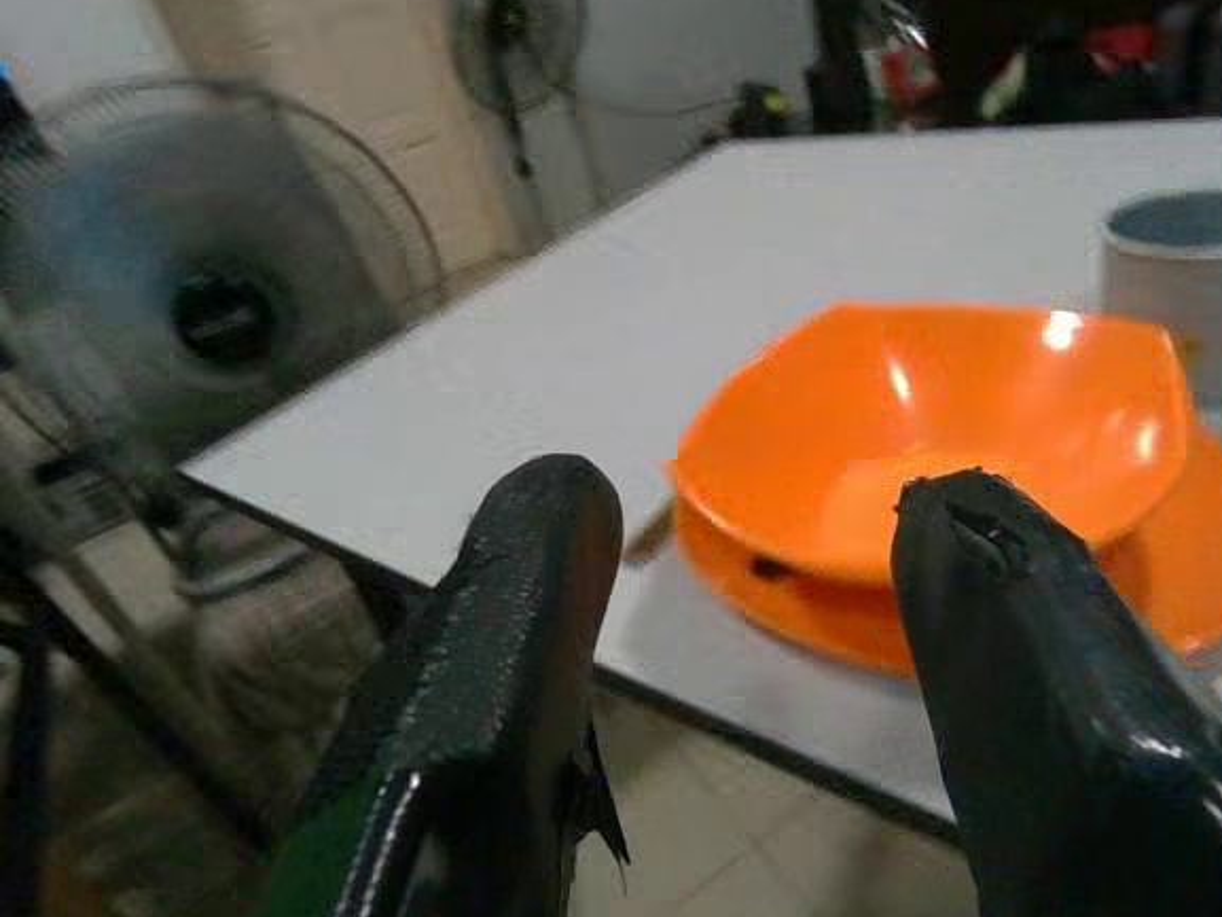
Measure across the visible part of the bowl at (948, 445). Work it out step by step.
Physical size ≈ 18.3 cm
Opposite edges: (683, 441), (1187, 450)
Size in pixels = √((1187 − 683)² + (450 − 441)²) = 504 px
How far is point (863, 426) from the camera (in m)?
0.40
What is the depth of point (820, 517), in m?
0.37
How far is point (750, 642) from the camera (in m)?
0.34
